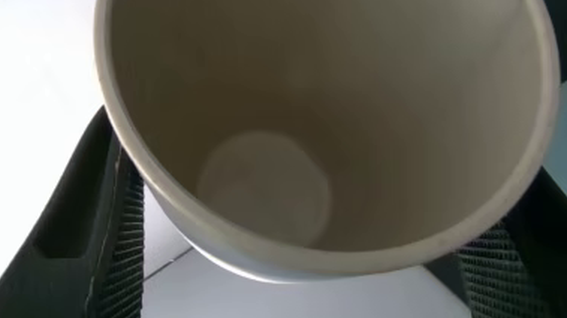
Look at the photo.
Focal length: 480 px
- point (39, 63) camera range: 0.327 meters
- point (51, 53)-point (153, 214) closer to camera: Point (51, 53)
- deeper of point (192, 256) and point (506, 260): Point (192, 256)
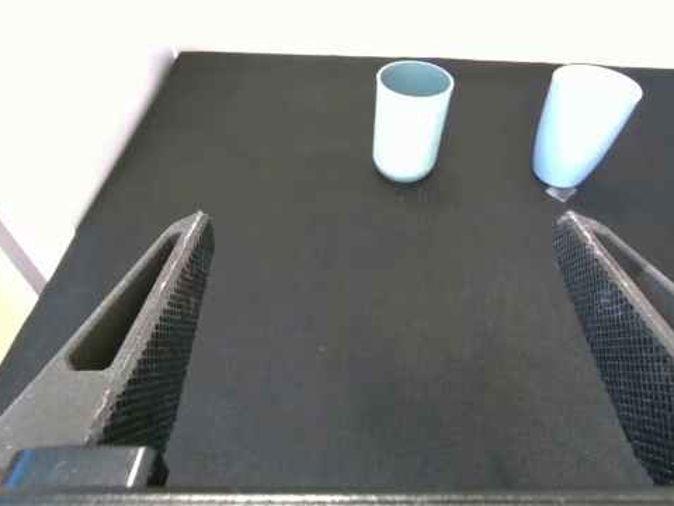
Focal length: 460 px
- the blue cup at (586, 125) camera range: 0.407 meters
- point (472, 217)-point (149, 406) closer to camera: Point (149, 406)
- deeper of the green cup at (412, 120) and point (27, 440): The green cup at (412, 120)
